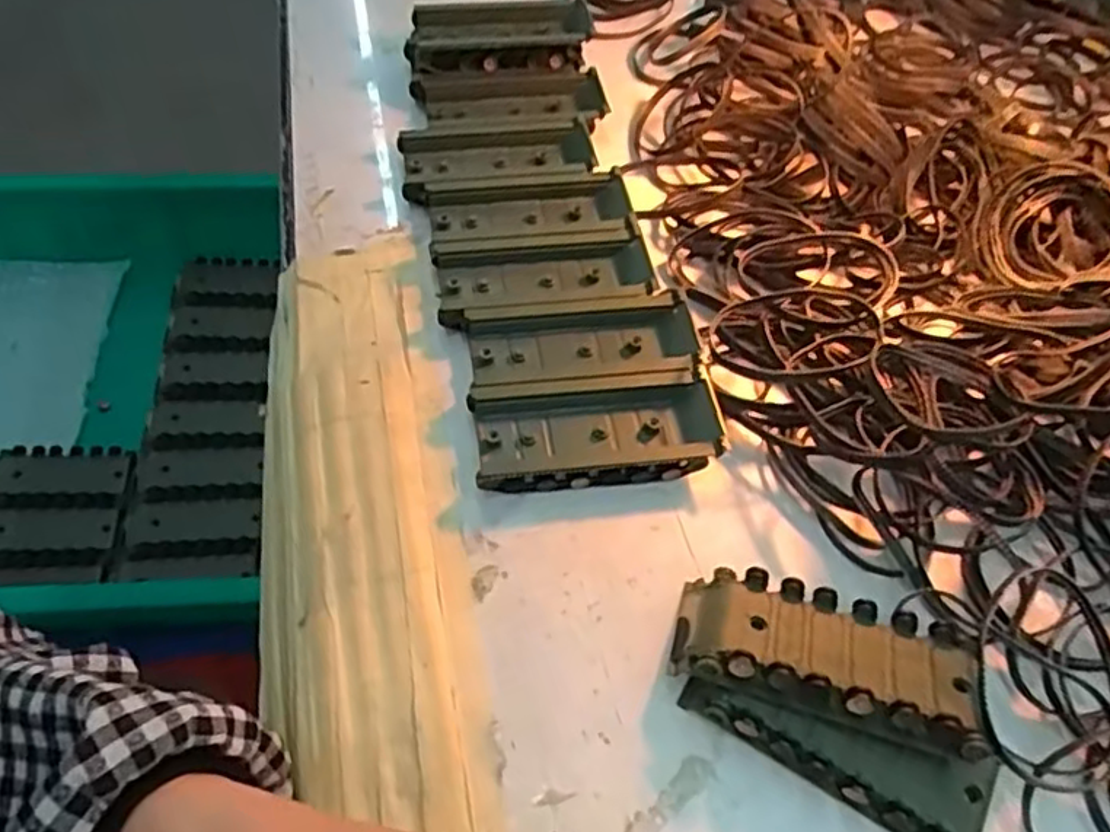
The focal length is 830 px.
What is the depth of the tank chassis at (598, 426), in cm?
33.7
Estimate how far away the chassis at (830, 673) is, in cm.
28.1
